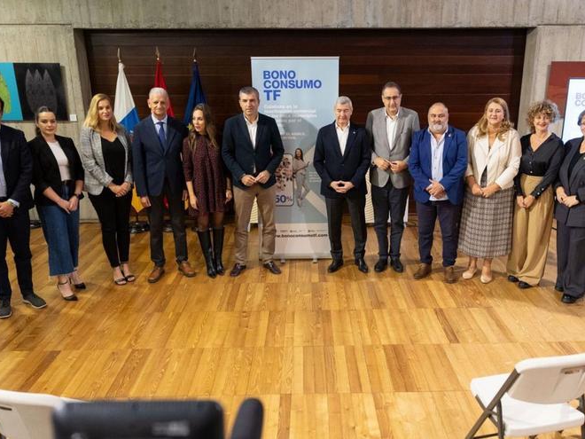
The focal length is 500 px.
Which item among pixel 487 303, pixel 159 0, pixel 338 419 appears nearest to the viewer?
pixel 338 419

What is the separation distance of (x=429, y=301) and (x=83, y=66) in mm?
5246

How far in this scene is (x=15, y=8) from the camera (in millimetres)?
6354

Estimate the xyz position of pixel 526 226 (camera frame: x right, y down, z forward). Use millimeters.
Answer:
(2151, 65, 4475)

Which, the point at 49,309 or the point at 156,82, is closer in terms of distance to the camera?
the point at 49,309

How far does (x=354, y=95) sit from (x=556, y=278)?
134 inches

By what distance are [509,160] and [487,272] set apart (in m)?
1.12

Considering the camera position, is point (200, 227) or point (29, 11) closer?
point (200, 227)

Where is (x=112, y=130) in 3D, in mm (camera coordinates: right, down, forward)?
(-1593, -786, 4547)

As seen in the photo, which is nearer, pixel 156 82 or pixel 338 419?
pixel 338 419

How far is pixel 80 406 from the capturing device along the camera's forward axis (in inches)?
30.9

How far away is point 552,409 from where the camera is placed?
2257mm

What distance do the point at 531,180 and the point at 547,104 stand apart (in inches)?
25.9

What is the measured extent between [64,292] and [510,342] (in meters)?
3.81

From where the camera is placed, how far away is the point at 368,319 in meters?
4.08

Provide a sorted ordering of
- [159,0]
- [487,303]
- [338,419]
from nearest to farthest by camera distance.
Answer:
[338,419] → [487,303] → [159,0]

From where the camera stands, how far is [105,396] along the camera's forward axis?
3.20 metres

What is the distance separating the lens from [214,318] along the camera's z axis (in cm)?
420

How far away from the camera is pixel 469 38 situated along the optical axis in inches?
252

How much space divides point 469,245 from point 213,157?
2531 mm

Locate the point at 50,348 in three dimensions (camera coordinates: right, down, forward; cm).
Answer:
(-178, 96, 381)

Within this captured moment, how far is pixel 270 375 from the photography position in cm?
337

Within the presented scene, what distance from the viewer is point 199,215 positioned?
4.83 meters
